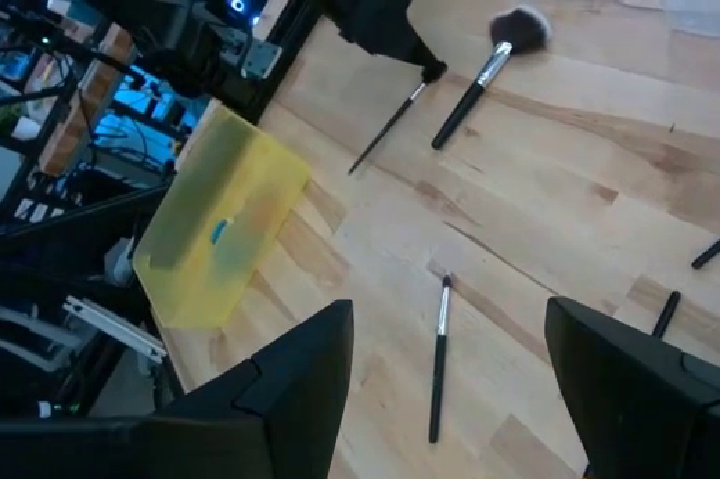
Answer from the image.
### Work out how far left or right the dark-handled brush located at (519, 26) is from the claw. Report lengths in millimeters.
right: 84

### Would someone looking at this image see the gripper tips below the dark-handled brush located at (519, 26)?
yes

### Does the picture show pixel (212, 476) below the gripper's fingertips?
yes

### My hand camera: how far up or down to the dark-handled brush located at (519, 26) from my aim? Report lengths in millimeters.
up: 100

